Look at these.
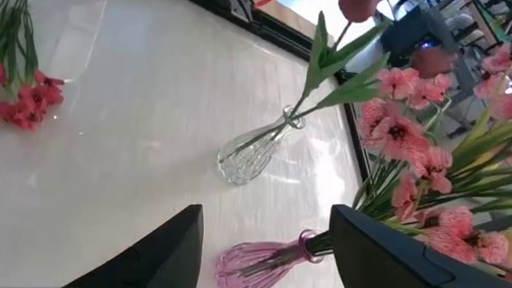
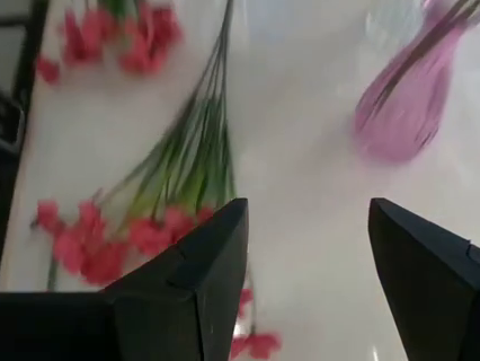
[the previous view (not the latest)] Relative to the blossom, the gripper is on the left.
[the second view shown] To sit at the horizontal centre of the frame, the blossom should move right.
